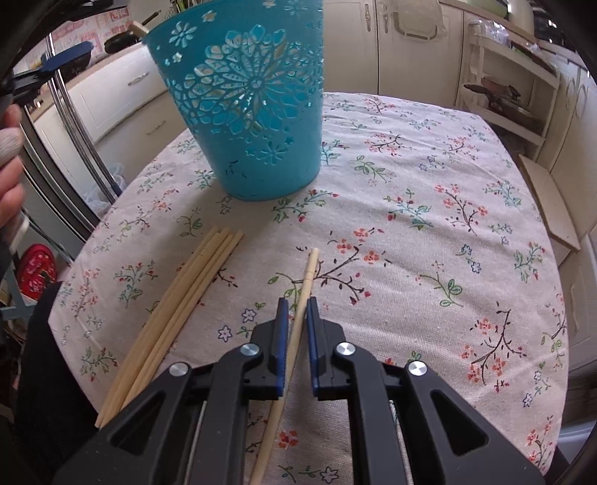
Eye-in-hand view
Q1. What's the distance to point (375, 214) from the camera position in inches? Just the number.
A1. 6.4

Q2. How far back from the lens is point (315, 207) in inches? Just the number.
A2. 6.9

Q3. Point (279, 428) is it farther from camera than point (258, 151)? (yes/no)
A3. no

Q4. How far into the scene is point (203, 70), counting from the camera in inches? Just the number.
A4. 3.6

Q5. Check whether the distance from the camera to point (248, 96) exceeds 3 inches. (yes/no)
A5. yes

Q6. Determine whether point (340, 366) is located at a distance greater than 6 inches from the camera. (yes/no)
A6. no

